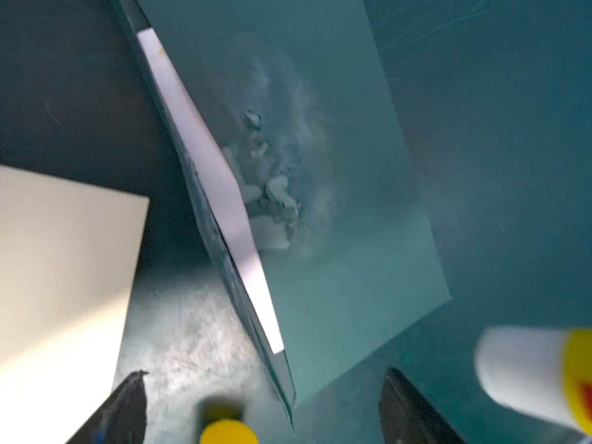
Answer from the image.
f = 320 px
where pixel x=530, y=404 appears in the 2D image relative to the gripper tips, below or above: below
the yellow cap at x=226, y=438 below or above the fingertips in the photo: below
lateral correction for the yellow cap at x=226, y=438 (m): 0.018 to the left
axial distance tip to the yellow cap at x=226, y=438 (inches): 0.9
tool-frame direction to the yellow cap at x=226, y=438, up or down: down
